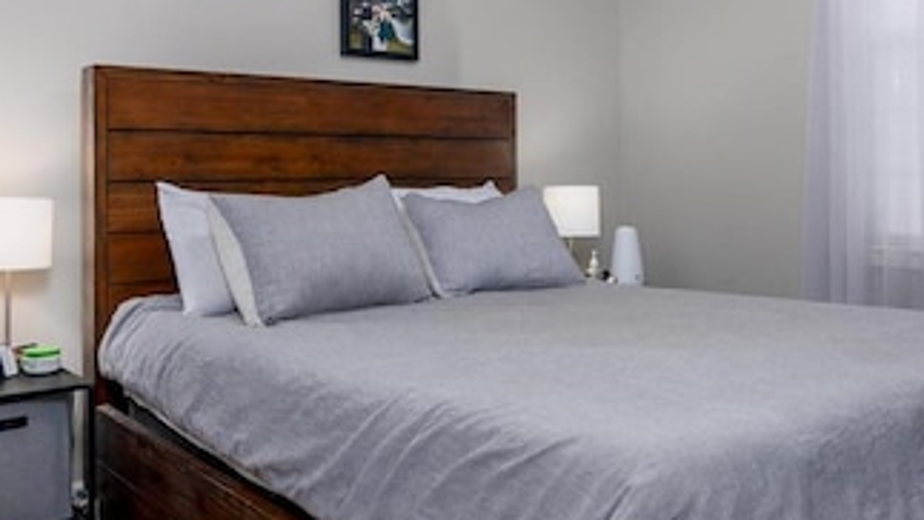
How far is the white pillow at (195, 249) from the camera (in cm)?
283.2
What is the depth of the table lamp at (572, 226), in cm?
402.3
